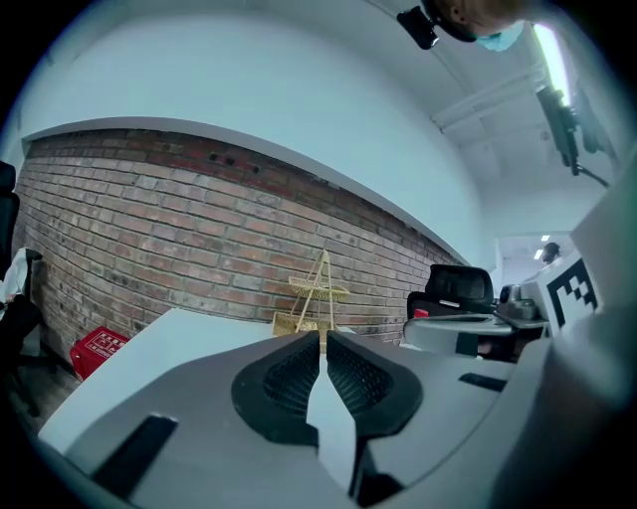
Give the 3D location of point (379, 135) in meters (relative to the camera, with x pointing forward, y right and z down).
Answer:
(0.672, 0.328, -0.674)

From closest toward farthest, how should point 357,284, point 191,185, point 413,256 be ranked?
1. point 191,185
2. point 357,284
3. point 413,256

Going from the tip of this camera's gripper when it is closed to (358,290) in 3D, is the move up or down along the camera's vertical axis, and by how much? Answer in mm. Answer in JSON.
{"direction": "down", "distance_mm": 128}

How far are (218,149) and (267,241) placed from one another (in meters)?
0.46

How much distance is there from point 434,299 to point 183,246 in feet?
3.57

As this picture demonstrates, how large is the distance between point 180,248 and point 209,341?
361 millimetres

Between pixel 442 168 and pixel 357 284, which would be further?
pixel 442 168

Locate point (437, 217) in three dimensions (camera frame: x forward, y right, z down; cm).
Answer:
(93.1, 86.1, -29.3)

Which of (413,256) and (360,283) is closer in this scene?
(360,283)

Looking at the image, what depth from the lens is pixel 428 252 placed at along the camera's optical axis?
1083 mm

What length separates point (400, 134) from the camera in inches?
29.79

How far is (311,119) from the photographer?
50.9cm

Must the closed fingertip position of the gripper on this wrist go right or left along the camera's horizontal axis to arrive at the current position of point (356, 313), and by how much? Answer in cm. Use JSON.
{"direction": "right", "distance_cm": 18.9}

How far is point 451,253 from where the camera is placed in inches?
46.41

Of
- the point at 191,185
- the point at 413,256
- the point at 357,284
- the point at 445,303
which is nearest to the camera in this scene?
the point at 191,185

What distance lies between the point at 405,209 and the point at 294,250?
63.8 centimetres

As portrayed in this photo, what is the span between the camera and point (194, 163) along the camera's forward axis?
0.45 metres

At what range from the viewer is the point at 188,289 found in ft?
1.50

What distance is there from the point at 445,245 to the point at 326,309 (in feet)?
3.64

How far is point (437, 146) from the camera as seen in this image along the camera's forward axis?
39.74 inches

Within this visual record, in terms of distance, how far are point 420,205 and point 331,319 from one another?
878mm

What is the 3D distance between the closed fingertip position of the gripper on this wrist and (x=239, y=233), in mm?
557

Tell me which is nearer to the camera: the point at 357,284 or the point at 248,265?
the point at 248,265

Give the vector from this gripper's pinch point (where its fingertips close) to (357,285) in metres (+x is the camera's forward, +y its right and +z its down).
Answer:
(0.665, 0.189, 0.100)

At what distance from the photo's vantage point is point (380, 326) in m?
0.86

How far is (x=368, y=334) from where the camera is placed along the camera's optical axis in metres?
0.82

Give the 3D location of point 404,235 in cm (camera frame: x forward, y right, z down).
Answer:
(94.0, 56.9, -14.7)
